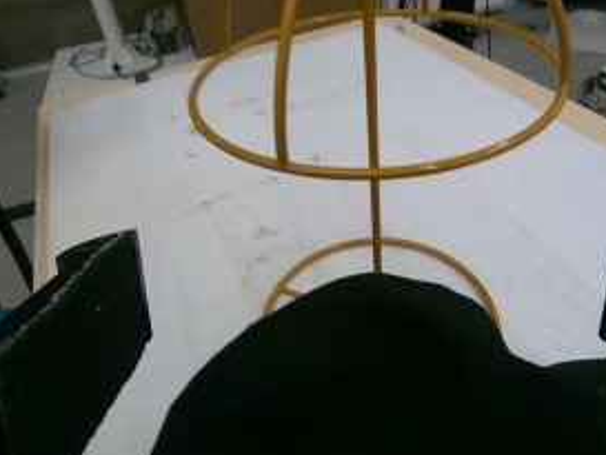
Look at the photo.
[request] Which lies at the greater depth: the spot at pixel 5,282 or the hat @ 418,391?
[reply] The spot at pixel 5,282 is further away.
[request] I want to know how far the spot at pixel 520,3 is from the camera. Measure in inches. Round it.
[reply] Somewhere near 103 inches.
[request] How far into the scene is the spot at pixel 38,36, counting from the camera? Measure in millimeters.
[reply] 2570 millimeters or so.
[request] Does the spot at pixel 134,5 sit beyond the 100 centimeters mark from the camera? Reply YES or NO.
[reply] YES.
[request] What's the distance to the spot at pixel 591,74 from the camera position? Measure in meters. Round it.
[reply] 1.93 meters.
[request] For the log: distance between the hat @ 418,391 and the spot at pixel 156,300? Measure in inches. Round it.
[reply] Close to 11 inches.
